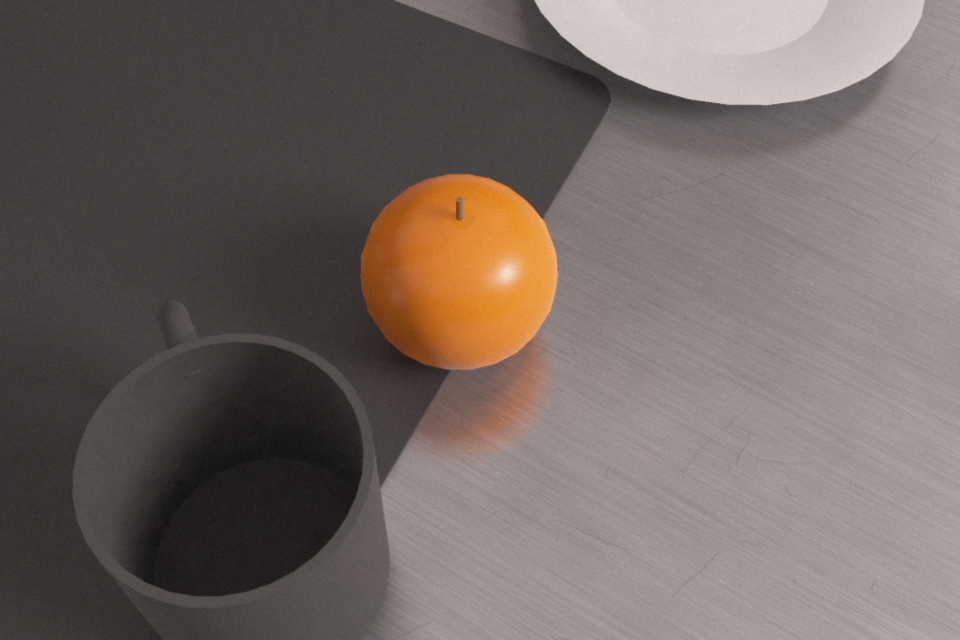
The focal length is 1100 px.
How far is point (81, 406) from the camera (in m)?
0.413
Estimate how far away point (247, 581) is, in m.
0.374
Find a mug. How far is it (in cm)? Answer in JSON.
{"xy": [236, 491], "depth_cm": 39.2}
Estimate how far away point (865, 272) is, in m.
0.454
